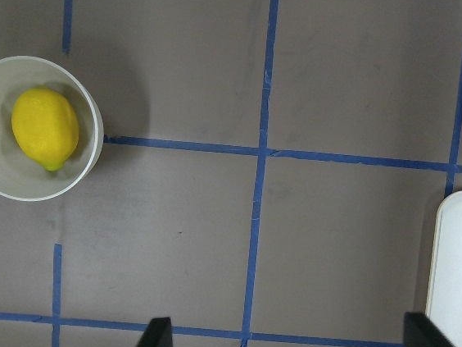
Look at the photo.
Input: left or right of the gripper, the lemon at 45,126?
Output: left
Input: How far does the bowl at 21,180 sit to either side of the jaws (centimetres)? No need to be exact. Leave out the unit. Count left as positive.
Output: +28
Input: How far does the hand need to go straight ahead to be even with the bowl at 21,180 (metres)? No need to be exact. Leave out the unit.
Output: 0.28
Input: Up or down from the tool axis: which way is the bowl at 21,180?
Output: up
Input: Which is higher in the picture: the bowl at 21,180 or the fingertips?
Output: the bowl at 21,180
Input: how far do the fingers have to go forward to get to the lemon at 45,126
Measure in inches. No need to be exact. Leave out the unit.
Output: 10
